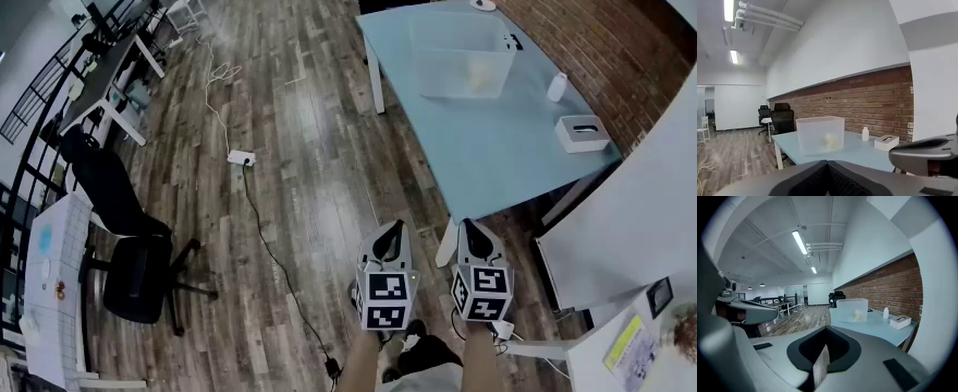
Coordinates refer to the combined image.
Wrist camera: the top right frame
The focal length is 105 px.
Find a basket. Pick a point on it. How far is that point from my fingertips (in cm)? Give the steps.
Where the fingertips would meet: at (829, 157), depth ≈ 11.0 cm
Basket: at (819, 134), depth ≈ 71.1 cm
Forward = object depth − fingertip depth = 71.1 − 11.0 = 60.1 cm
Right of the fingertips ≈ -2.9 cm
Down from the fingertips ≈ 12.7 cm
Straight-line distance = √(forward² + right² + down²) = √(60.1² + (-2.9)² + 12.7²) = 61.5 cm
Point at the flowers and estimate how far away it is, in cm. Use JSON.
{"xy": [832, 140], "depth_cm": 74.9}
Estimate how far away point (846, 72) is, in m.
1.105
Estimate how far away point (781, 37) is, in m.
2.503
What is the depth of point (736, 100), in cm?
370.4
